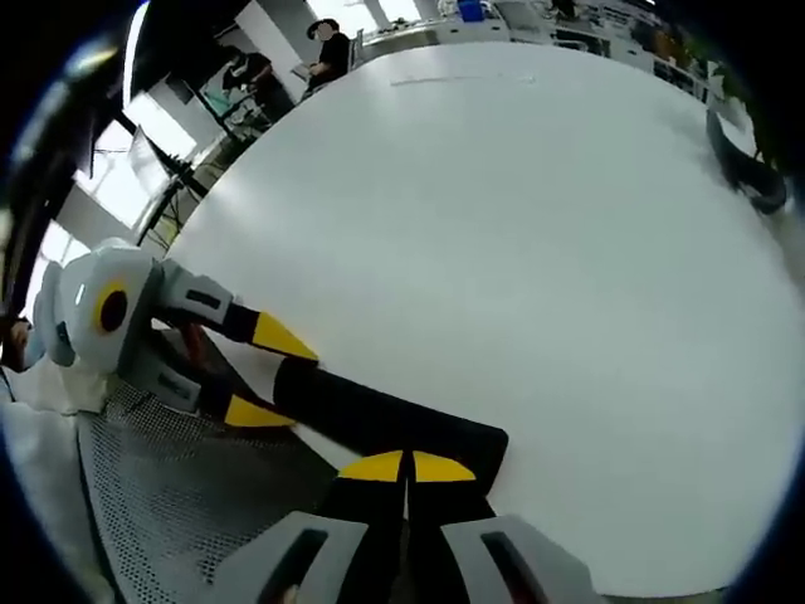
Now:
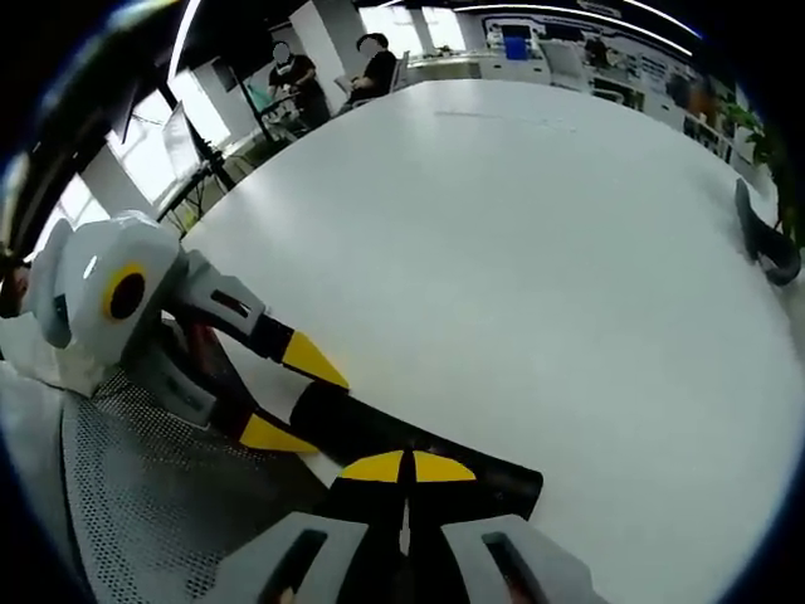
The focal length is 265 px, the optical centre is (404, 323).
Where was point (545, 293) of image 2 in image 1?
[505, 243]
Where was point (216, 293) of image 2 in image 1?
[190, 293]
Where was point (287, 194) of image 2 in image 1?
[256, 188]
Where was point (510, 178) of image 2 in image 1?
[466, 135]
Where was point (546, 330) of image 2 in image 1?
[508, 279]
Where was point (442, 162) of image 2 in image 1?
[398, 132]
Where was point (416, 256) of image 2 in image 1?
[375, 225]
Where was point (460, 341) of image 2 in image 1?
[420, 301]
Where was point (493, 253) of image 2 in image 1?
[450, 211]
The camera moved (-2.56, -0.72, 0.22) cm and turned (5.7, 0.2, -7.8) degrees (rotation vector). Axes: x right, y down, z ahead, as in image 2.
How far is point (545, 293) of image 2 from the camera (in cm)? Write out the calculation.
In image 1: (505, 243)
Lens distortion: too large to triangulate
Depth: about 16.8 cm
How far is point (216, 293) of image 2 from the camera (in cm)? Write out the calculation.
In image 1: (190, 293)
Lens distortion: too large to triangulate
Depth: about 12.6 cm
